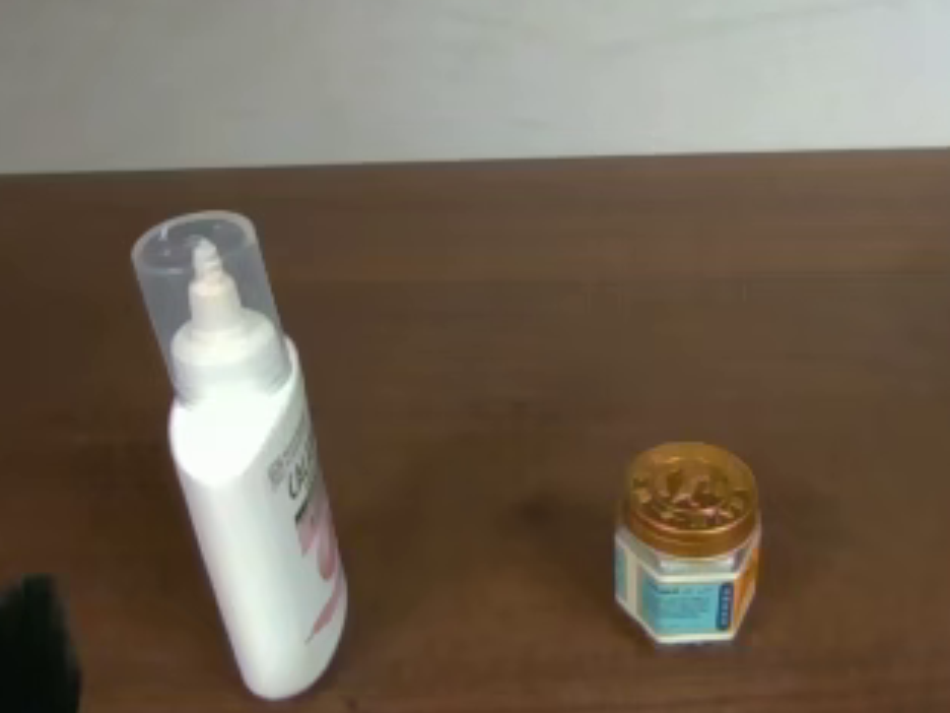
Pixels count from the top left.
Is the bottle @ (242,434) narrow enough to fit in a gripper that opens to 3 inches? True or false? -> True.
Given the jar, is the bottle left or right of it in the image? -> Left.
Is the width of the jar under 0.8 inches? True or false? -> False.
